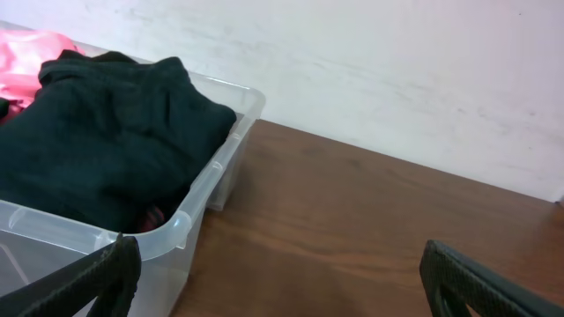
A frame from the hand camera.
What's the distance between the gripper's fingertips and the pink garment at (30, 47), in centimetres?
Distance is 37.9 cm.
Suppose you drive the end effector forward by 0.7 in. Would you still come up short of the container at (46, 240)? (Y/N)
Y
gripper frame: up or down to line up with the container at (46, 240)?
Move the gripper down.
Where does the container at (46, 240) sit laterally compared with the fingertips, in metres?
Approximately 0.118 m to the left.
